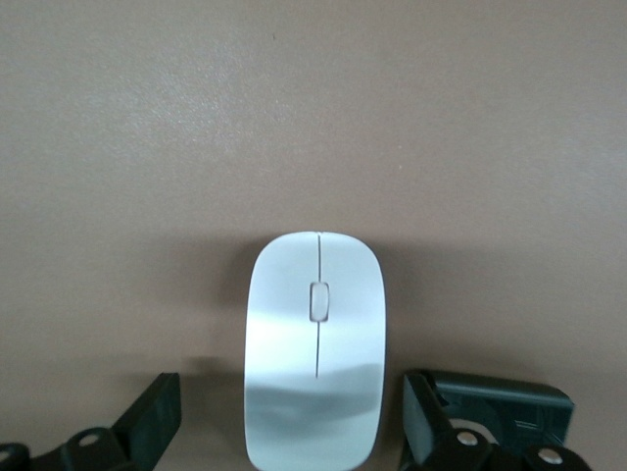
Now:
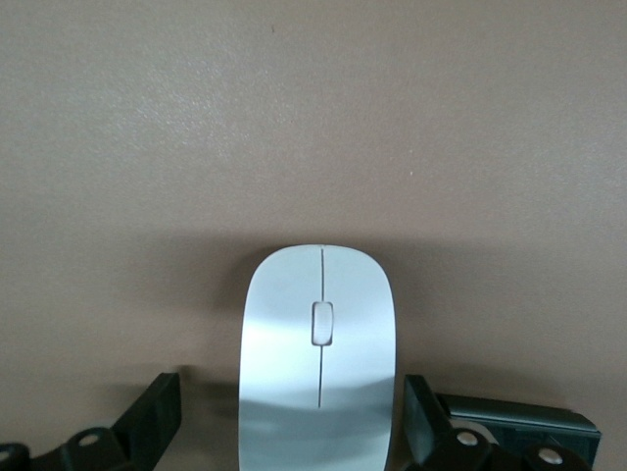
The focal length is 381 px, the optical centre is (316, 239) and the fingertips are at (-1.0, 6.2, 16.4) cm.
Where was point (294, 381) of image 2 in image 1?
[294, 363]
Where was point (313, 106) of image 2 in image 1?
[310, 106]
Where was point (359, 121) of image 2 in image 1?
[352, 119]
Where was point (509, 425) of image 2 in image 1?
[491, 397]
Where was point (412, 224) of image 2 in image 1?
[402, 214]
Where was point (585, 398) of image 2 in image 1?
[564, 377]
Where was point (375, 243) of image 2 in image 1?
[368, 232]
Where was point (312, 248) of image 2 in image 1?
[309, 235]
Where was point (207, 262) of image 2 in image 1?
[214, 249]
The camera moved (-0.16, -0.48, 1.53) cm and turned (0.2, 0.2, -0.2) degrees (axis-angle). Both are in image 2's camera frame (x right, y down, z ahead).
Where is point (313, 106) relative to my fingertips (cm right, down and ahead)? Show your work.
Match in image 1: (310, 106)
Lens distortion: small
With the camera's turn undone = (310, 106) rotated by (-0.2, -0.2, 0.2) degrees = (309, 107)
Shift in x = 309 - 313 = -4 px, too small to triangulate
Depth by eye: about 14.7 cm
Right of the camera = (x - centre x) * depth / focal length = (313 - 316) * 14.7 / 381 = -0.1 cm
Down from the camera = (y - centre y) * depth / focal length = (106 - 239) * 14.7 / 381 = -5.1 cm
Offset = (right, down, depth) - fingertips = (-0.1, -5.1, 14.7) - (-1.0, 6.2, 16.4) = (0.9, -11.3, -1.7) cm
Between the fingers? no
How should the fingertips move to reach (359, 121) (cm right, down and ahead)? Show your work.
Match in image 1: (352, 119)
Lens distortion: small
With the camera's turn undone = (352, 119) rotated by (-0.2, -0.2, 0.2) degrees = (351, 121)
Shift in x = 351 - 359 = -8 px, too small to triangulate
Depth by eye: about 14.9 cm
Right of the camera = (x - centre x) * depth / focal length = (359 - 316) * 14.9 / 381 = 1.7 cm
Down from the camera = (y - centre y) * depth / focal length = (121 - 239) * 14.9 / 381 = -4.6 cm
Offset = (right, down, depth) - fingertips = (1.7, -4.6, 14.9) - (-1.0, 6.2, 16.4) = (2.7, -10.8, -1.5) cm
Between the fingers? no
